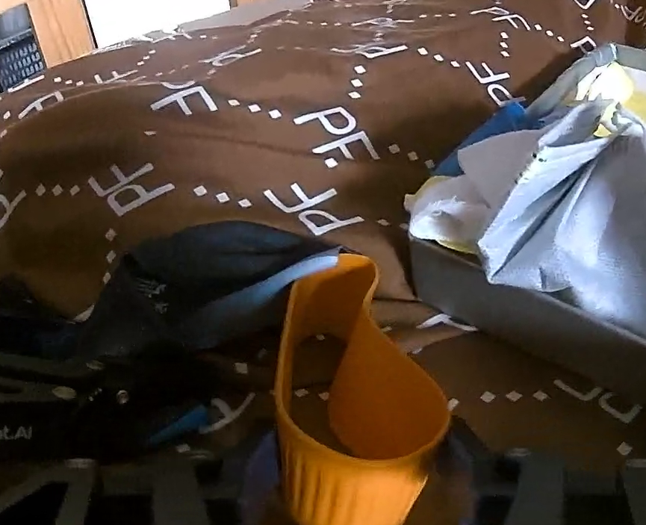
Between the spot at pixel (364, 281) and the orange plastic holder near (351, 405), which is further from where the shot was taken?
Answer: The spot at pixel (364, 281).
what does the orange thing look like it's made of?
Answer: Looks like plastic.
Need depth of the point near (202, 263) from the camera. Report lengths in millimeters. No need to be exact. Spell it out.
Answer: One hundred ninety-four millimetres.
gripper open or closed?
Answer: Can't tell for sure, the jaws aren't clearly visible in this view.
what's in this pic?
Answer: A wrist-camera view of a brown sheet with white letters and dotted lines, with an orange curved holder in front, dark fabric beside it and a grey box of crumpled cloth-like items on the right.
